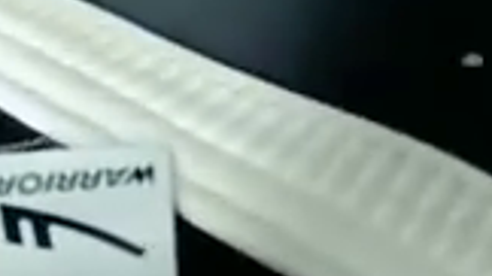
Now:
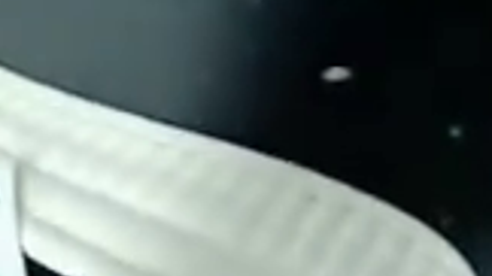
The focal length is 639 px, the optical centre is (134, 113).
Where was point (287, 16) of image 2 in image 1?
out of view
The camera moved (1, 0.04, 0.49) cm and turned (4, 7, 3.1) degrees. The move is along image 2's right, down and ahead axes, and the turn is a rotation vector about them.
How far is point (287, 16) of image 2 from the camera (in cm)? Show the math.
In image 1: out of view, so can't triangulate
Depth by eye ≈ 9.3 cm
